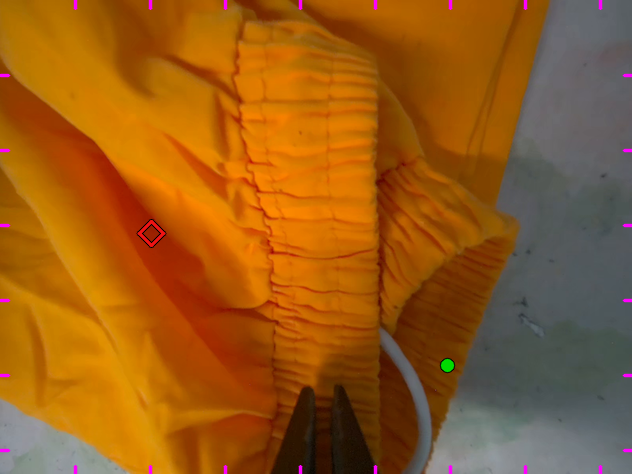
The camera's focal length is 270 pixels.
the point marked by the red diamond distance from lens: 11 cm
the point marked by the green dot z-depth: 11 cm
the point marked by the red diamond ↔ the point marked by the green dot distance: 13 cm
